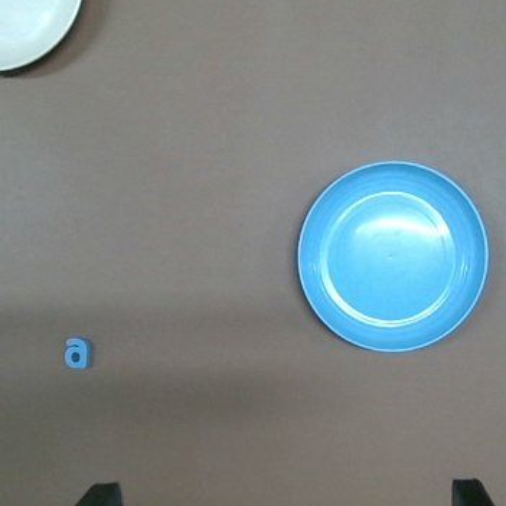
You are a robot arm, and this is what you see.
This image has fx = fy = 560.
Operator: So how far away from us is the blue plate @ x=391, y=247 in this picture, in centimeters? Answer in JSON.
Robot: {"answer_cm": 59.4}
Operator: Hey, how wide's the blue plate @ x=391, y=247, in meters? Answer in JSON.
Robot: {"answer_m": 0.196}
